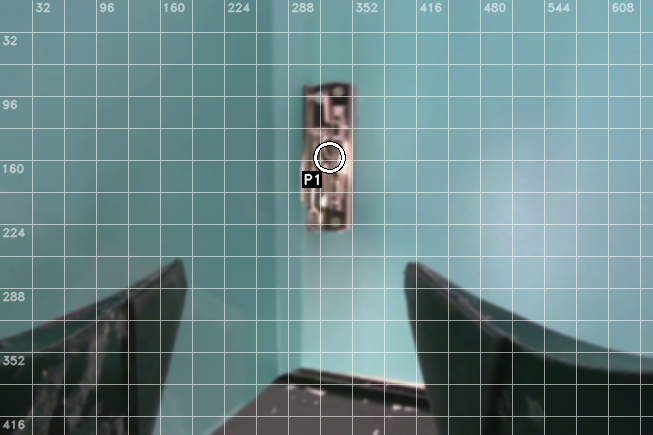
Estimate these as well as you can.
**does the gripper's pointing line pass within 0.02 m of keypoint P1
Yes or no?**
no

